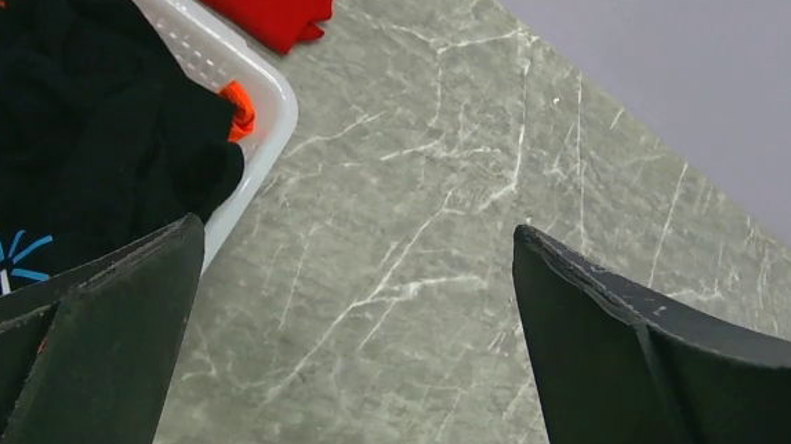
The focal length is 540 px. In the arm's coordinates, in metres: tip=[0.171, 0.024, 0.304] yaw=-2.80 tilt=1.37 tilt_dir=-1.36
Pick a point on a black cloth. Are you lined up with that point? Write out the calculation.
Black cloth: pixel (80, 142)
Where the gripper would land if lowered vertically: (153, 350)
Offset right in the image ≈ -0.075 m
Offset up in the image ≈ 0.087 m
Image right, in the arm's axes = (cos(yaw), sin(yaw)) = (cos(-2.80), sin(-2.80)) = (-0.942, -0.335)
Image up, in the arm's axes = (-sin(yaw), cos(yaw)) = (0.335, -0.942)
Move = offset right * image right + offset up * image up = -0.075 * (-0.942, -0.335) + 0.087 * (0.335, -0.942) = (0.100, -0.057) m
New position = tip + move = (0.171, 0.024) + (0.100, -0.057) = (0.271, -0.033) m
Length of the move = sqrt(0.100^2 + (-0.057)^2) = 0.115 m
Lined up (within 0.02 m)? 0.115 >= 0.02, so no
